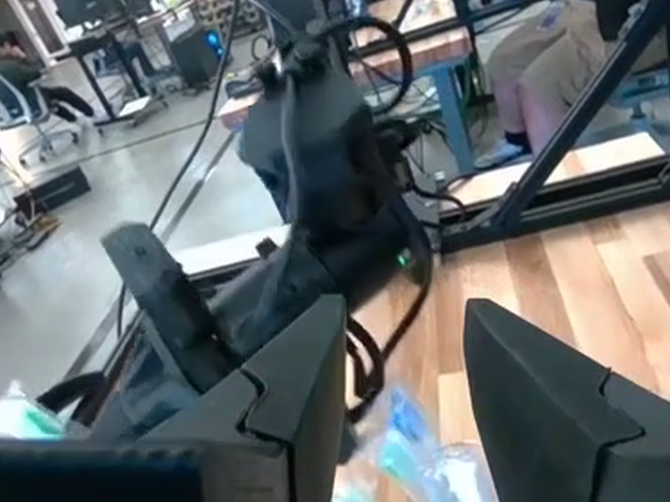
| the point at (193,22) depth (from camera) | 17.2 ft |
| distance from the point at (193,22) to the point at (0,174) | 7.0 ft |
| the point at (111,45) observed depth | 16.8 ft |
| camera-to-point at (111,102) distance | 17.4 ft |
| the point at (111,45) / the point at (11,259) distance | 7.3 ft |
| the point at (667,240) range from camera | 2.0 ft |
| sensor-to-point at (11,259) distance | 12.9 ft |
